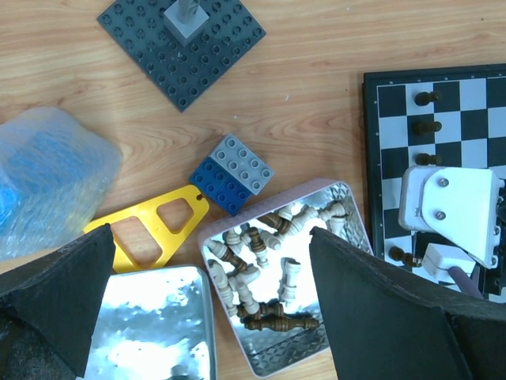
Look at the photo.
The along-axis distance from the fingertips to the tin seen at <285, 352> works out to 1.0 inches.
Relative to the jaws, the side-to-side position of the tin seen at <285, 352> is 3.3 inches to the right.
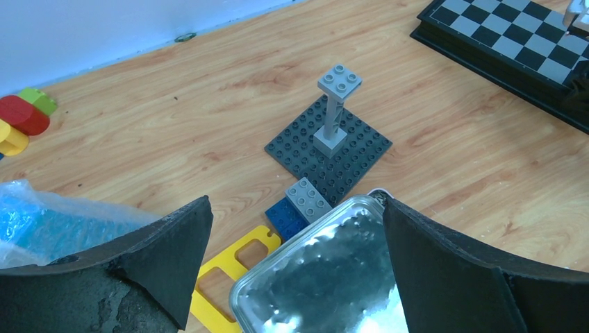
The along-axis distance from the fingertips to the tin seen at <326, 278> works out to 0.9 inches.
Relative to the jaws, the side-to-side position of the tin seen at <326, 278> is 1.1 inches to the right.
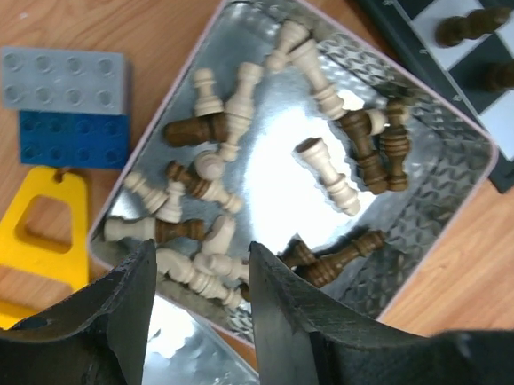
The along-axis distance from the fingertips to the grey brick seen at <63, 79> works out to 3.8 inches.
Relative to the jaws, the side-to-side position of the shiny metal tin seen at <436, 165> is 6.0 inches to the right.
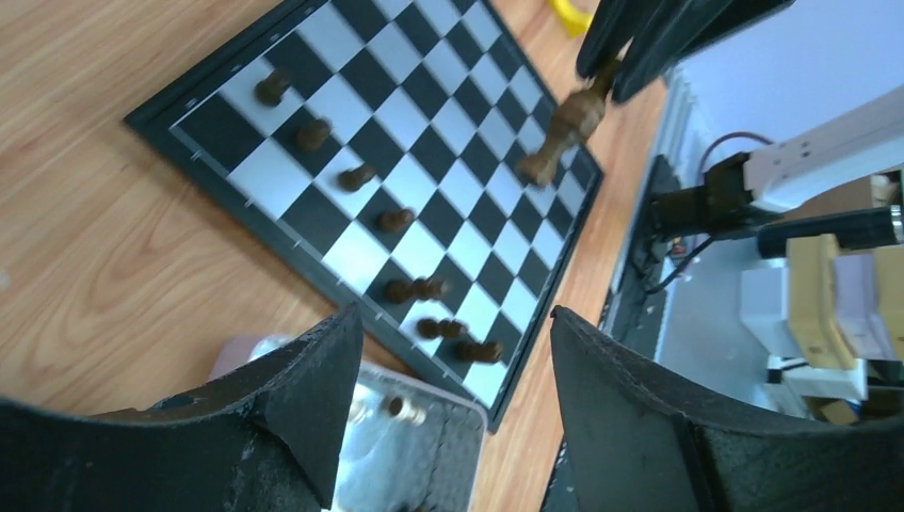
The along-axis distance from the fingertips to the board seen at <320, 160> works out to 6.0 inches.
Relative to the jaws, the side-to-side position of the board seen at <320, 160> is 3.5 inches to the left.
